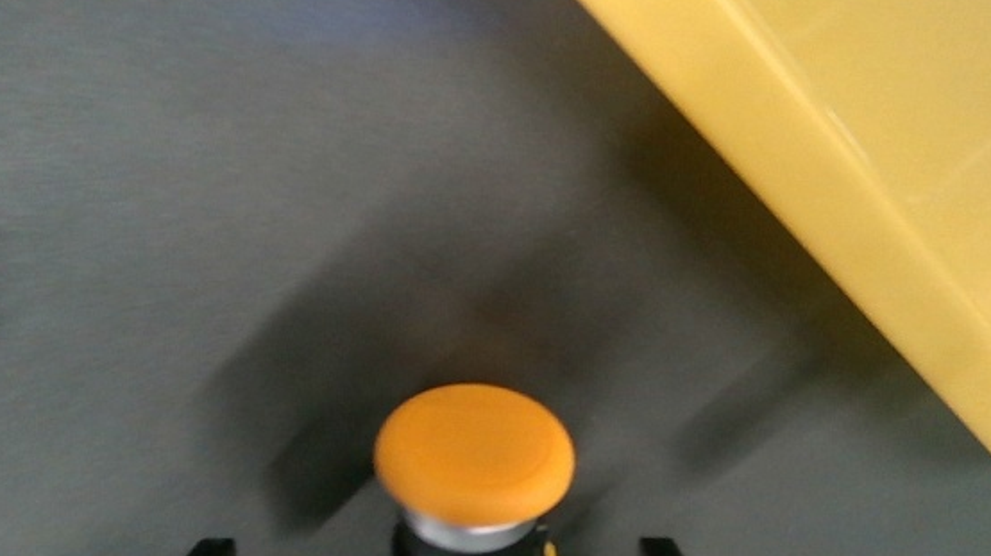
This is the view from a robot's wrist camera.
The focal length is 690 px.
What's the actual width across the yellow button? Round it. Say it as you would aloud. Four centimetres.
What is the distance between the camera and the yellow button? Round it. Say it as you would aloud. Fourteen centimetres.
